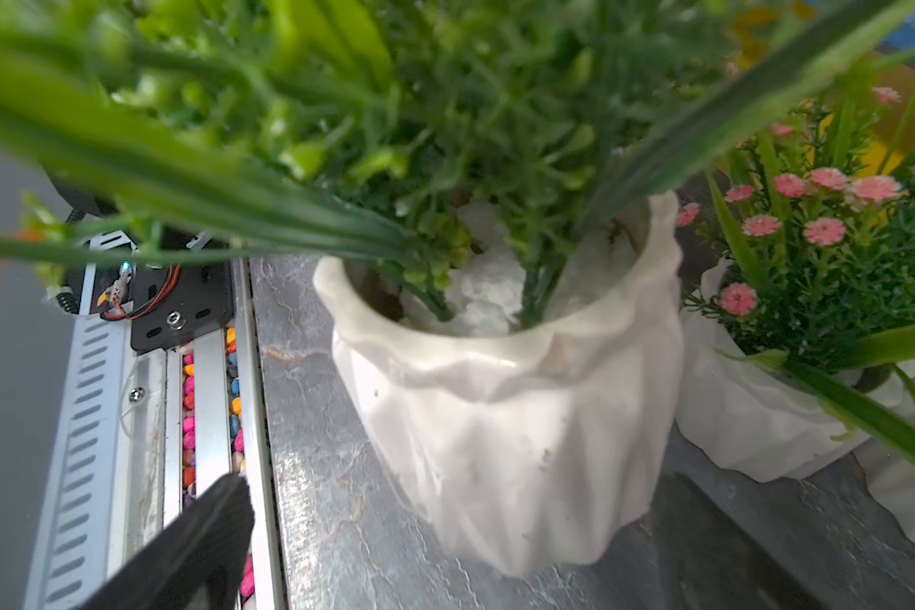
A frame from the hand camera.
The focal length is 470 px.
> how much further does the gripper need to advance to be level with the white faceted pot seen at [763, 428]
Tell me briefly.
Looks like 0.090 m.
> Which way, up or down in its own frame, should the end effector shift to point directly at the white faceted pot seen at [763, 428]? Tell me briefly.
Move the gripper down.
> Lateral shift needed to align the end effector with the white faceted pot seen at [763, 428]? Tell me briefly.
It comes to 0.139 m to the right.
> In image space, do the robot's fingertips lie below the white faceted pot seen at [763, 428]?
Yes.
